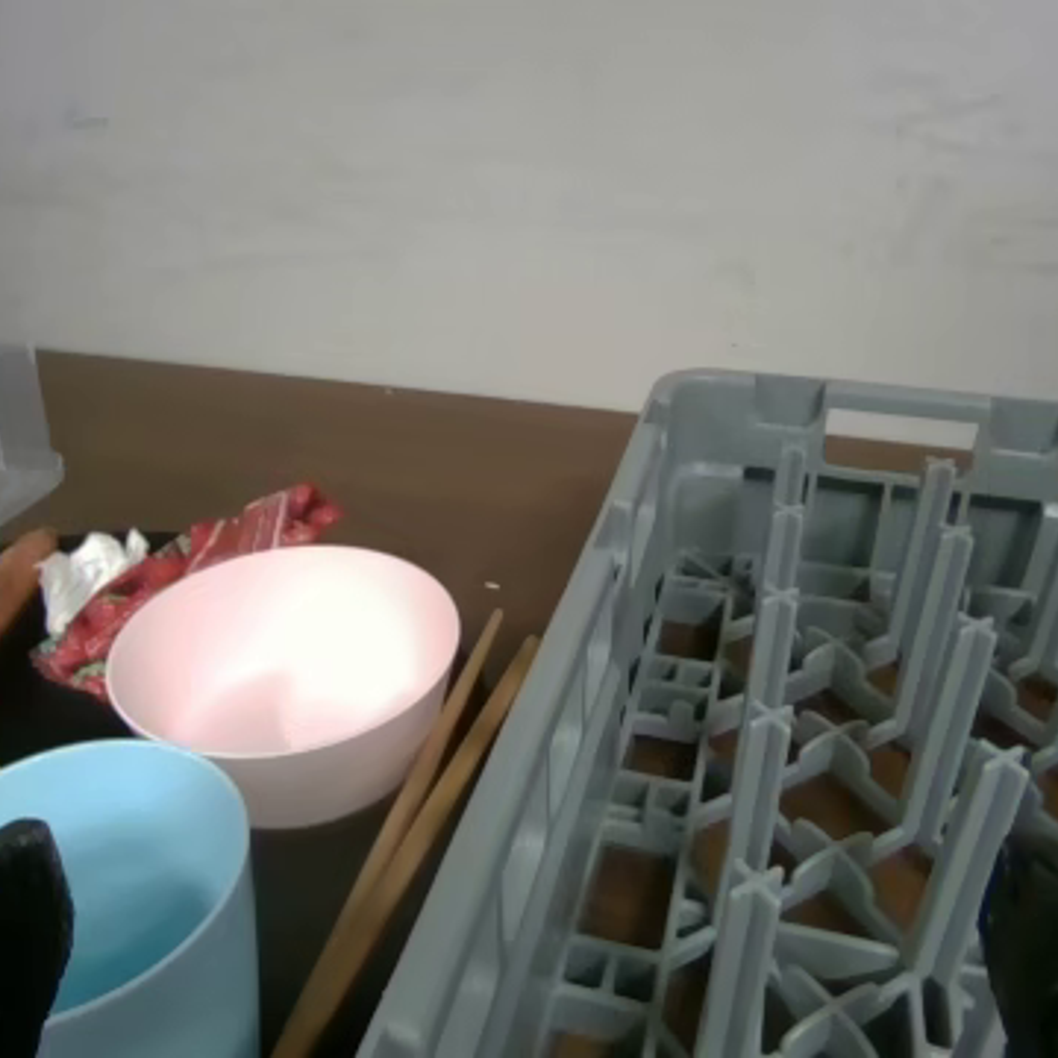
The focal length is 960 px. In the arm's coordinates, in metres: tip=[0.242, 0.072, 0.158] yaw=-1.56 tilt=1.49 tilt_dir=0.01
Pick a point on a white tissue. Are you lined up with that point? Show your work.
White tissue: pixel (72, 574)
Going straight down, the gripper lands: below the image
Offset right in the image ≈ -0.195 m
Offset up in the image ≈ 0.287 m
Image right, in the arm's axes = (cos(yaw), sin(yaw)) = (cos(-1.56), sin(-1.56)) = (0.011, -1.000)
Image up, in the arm's axes = (-sin(yaw), cos(yaw)) = (1.000, 0.011)
Move = offset right × image right + offset up × image up = -0.195 × (0.011, -1.000) + 0.287 × (1.000, 0.011) = (0.285, 0.198) m
Goal = tip + move = (0.242, 0.072) + (0.285, 0.198) = (0.527, 0.270) m
Distance to move = √(0.285² + 0.198²) = 0.347 m
Lined up (within 0.02 m)? 0.347 ≥ 0.02, so no
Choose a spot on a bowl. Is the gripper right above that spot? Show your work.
Bowl: pixel (280, 659)
Going straight down, the gripper lands: below the image
Offset right in the image ≈ -0.094 m
Offset up in the image ≈ 0.242 m
Image right, in the arm's axes = (cos(yaw), sin(yaw)) = (cos(-1.56), sin(-1.56)) = (0.011, -1.000)
Image up, in the arm's axes = (-sin(yaw), cos(yaw)) = (1.000, 0.011)
Move = offset right × image right + offset up × image up = -0.094 × (0.011, -1.000) + 0.242 × (1.000, 0.011) = (0.241, 0.097) m
Goal = tip + move = (0.242, 0.072) + (0.241, 0.097) = (0.483, 0.169) m
Distance to move = √(0.241² + 0.097²) = 0.260 m
Lined up (within 0.02 m)? 0.260 ≥ 0.02, so no
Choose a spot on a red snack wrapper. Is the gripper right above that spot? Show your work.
Red snack wrapper: pixel (289, 515)
Going straight down, the gripper lands: below the image
Offset right in the image ≈ -0.101 m
Offset up in the image ≈ 0.308 m
Image right, in the arm's axes = (cos(yaw), sin(yaw)) = (cos(-1.56), sin(-1.56)) = (0.011, -1.000)
Image up, in the arm's axes = (-sin(yaw), cos(yaw)) = (1.000, 0.011)
Move = offset right × image right + offset up × image up = -0.101 × (0.011, -1.000) + 0.308 × (1.000, 0.011) = (0.307, 0.104) m
Goal = tip + move = (0.242, 0.072) + (0.307, 0.104) = (0.549, 0.176) m
Distance to move = √(0.307² + 0.104²) = 0.324 m
Lined up (within 0.02 m)? 0.324 ≥ 0.02, so no
